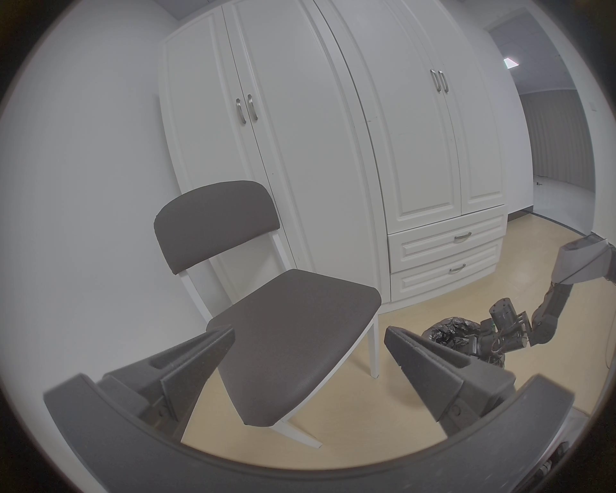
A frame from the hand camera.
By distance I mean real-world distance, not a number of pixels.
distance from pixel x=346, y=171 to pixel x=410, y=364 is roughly 24 in
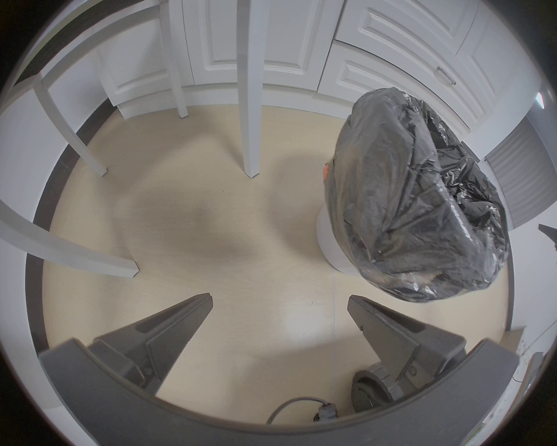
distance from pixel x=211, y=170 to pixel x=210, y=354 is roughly 15 in
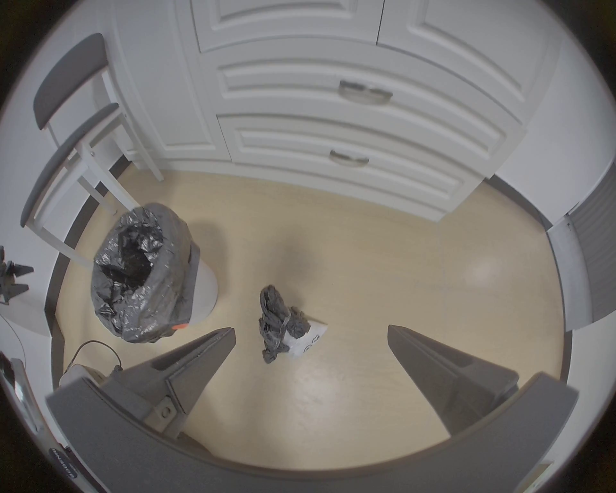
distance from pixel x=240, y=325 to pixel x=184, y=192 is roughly 23 in
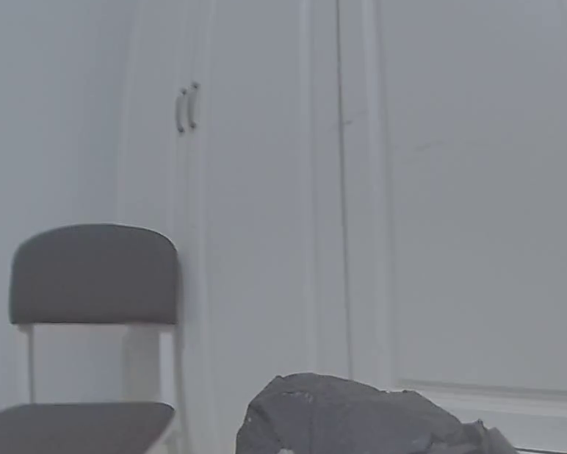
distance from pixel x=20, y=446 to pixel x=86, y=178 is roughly 38 in
